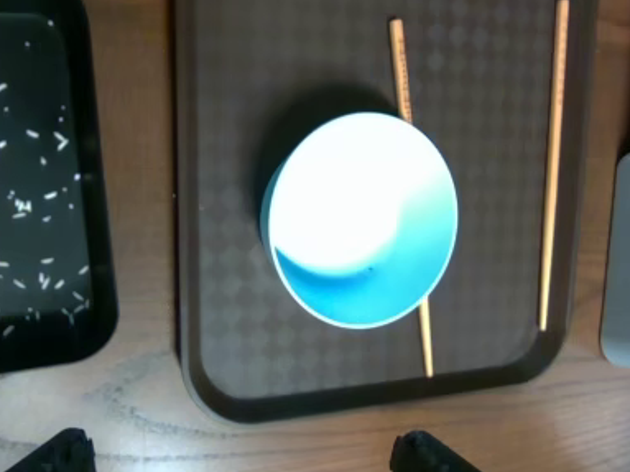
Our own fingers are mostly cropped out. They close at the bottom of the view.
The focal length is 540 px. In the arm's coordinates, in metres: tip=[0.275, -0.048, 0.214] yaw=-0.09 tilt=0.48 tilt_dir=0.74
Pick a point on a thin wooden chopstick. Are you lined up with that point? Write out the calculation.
Thin wooden chopstick: at (397, 37)
Spot straight below the gripper: (118, 297)
Offset right in the image ~ 0.179 m
Offset up in the image ~ 0.159 m
Image right, in the arm's axes = (cos(yaw), sin(yaw)) = (cos(-0.09), sin(-0.09)) = (0.996, -0.090)
Image up, in the arm's axes = (-sin(yaw), cos(yaw)) = (0.090, 0.996)
Move = offset right * image right + offset up * image up = 0.179 * (0.996, -0.090) + 0.159 * (0.090, 0.996) = (0.193, 0.142) m
Target = tip + move = (0.275, -0.048) + (0.193, 0.142) = (0.468, 0.094) m
Distance to move = sqrt(0.193**2 + 0.142**2) = 0.240 m
Lined up (within 0.02 m)? 0.240 >= 0.02, so no
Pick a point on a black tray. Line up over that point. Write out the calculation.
Black tray: at (283, 55)
Spot straight below the gripper: (118, 297)
Offset right in the image ~ 0.102 m
Offset up in the image ~ 0.140 m
Image right, in the arm's axes = (cos(yaw), sin(yaw)) = (cos(-0.09), sin(-0.09)) = (0.996, -0.090)
Image up, in the arm's axes = (-sin(yaw), cos(yaw)) = (0.090, 0.996)
Move = offset right * image right + offset up * image up = 0.102 * (0.996, -0.090) + 0.140 * (0.090, 0.996) = (0.114, 0.130) m
Target = tip + move = (0.275, -0.048) + (0.114, 0.130) = (0.389, 0.082) m
Distance to move = sqrt(0.114**2 + 0.130**2) = 0.173 m
Lined up to begin with (within 0.02 m)? 0.173 >= 0.02, so no
